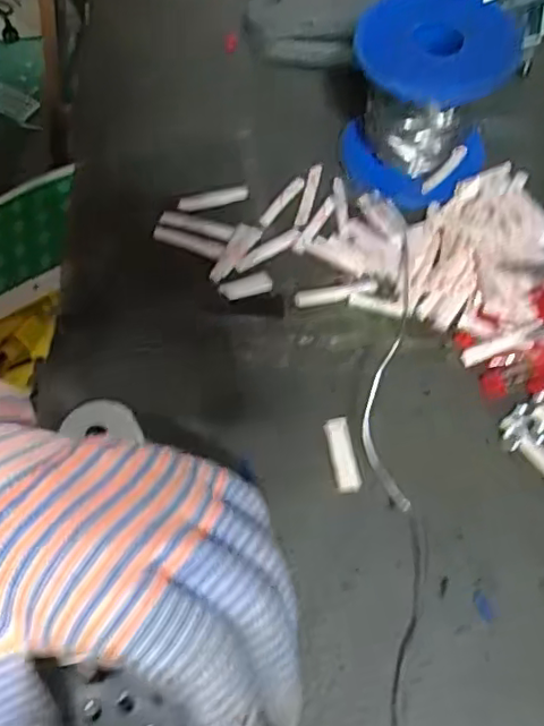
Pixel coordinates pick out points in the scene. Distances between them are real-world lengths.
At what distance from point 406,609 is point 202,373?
0.119m

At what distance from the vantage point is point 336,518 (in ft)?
0.817

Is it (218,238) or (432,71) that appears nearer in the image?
(432,71)

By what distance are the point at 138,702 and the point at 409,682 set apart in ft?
0.289

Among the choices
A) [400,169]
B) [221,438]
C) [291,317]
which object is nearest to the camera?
[221,438]

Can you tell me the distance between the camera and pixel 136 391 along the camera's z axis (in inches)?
11.04

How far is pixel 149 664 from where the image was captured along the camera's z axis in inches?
6.43

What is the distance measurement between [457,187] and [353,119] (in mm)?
63

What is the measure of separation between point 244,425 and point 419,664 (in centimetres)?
10.4

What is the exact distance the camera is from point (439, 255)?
0.975ft

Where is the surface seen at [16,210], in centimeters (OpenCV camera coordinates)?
(-12.3, -7.4, 33.4)

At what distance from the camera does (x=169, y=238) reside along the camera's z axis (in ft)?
1.016

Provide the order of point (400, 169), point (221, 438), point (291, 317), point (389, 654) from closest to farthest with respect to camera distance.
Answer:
point (389, 654) → point (221, 438) → point (291, 317) → point (400, 169)

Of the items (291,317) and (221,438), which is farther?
(291,317)

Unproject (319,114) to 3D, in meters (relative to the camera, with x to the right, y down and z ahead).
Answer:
(0.023, -0.120, 0.343)

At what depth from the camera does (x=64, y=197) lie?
0.327 m

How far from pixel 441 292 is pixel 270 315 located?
0.071 meters

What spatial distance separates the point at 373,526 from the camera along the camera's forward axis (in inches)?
9.73

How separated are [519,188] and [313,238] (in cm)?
9.7

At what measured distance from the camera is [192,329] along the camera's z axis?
0.953ft

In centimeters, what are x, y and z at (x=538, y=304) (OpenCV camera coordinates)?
(11.0, -2.4, 29.2)

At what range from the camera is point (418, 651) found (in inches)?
8.96
